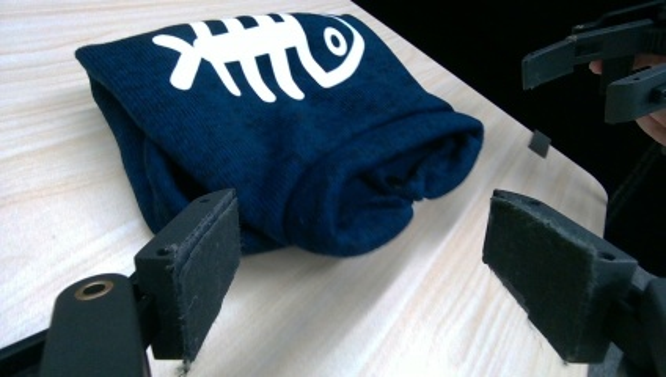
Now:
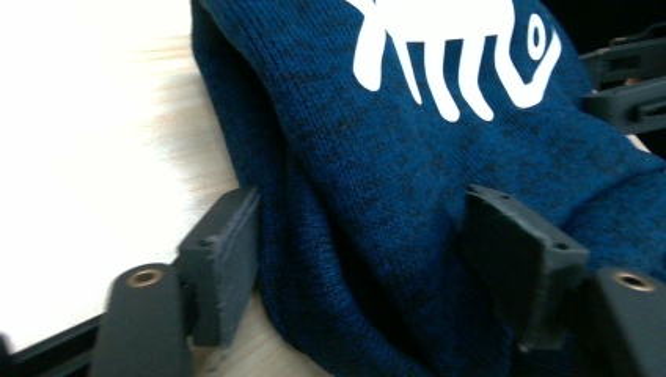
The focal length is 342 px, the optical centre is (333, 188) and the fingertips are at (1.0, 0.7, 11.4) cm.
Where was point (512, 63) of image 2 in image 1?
[315, 61]
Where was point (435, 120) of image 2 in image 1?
[256, 102]
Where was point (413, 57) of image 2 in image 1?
[232, 70]
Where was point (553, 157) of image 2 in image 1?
[342, 112]
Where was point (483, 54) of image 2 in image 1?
[288, 60]
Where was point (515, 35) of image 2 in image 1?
[312, 43]
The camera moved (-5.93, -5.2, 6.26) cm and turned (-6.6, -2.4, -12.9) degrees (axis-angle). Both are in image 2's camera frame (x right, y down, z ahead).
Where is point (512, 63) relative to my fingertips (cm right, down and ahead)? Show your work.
Same point in image 1: (315, 61)
Lens distortion: small
With the camera's turn undone = (315, 61) rotated by (6.6, 2.4, 12.9) degrees = (364, 15)
Disparity in x = 364 - 512 = -148 px
Pixels from centre = 364 - 333 = 31 px
Depth = (focal length * move right - pixels from centre * move ahead) / disparity = (342 * (-5.93) - 31 * 6.26) / (-148) = (-2028.06 - 194.06) / (-148) = -2222.12 / (-148) = 15.0 cm
Right of the camera ~ 8.0 cm
Down from the camera ~ -5.5 cm
Offset = (right, down, depth) - fingertips = (8.0, -5.5, 15.0) - (1.0, 0.7, 11.4) = (7.0, -6.2, 3.6) cm
Between the fingers? no
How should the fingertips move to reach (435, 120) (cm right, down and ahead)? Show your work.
Same point in image 1: (256, 102)
Lens distortion: small
With the camera's turn undone = (256, 102) rotated by (6.6, 2.4, 12.9) degrees = (294, 46)
Disparity in x = 294 - 435 = -141 px
Pixels from centre = 294 - 333 = -39 px
Depth = (focal length * move right - pixels from centre * move ahead) / disparity = (342 * (-5.93) - (-39) * 6.26) / (-141) = (-2028.06 - (-244.14)) / (-141) = -1783.92 / (-141) = 12.7 cm
Right of the camera = (x - centre x) * depth / focal length = (435 - 333) * 12.7 / 342 = 3.8 cm
Down from the camera = (y - centre y) * depth / focal length = (120 - 188) * 12.7 / 342 = -2.5 cm
Offset = (right, down, depth) - fingertips = (3.8, -2.5, 12.7) - (1.0, 0.7, 11.4) = (2.8, -3.2, 1.3) cm
Between the fingers? no
